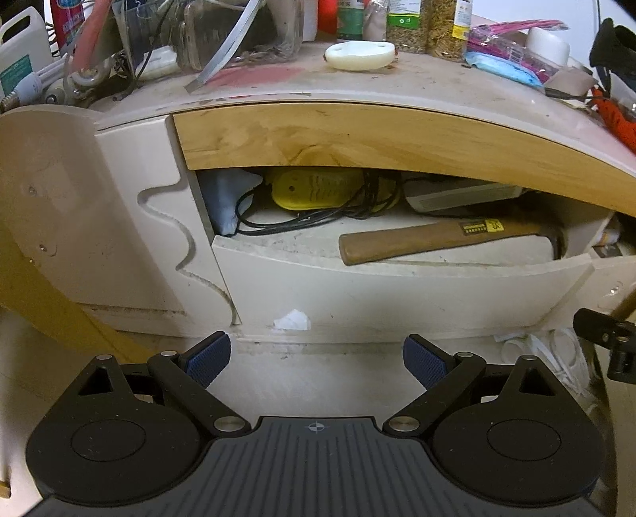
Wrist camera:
Operator: Find which of the spot at (503, 459) and the spot at (332, 120) lies farther from the camera.
Robot: The spot at (332, 120).
Operator: Say whether the spot at (187, 170) sits closer to the lens than the spot at (495, 328) does. (yes/no)
Robot: Yes.
Operator: Could you estimate how far the spot at (144, 251) is from the camera? Roughly is fine.
Robot: 28 centimetres.
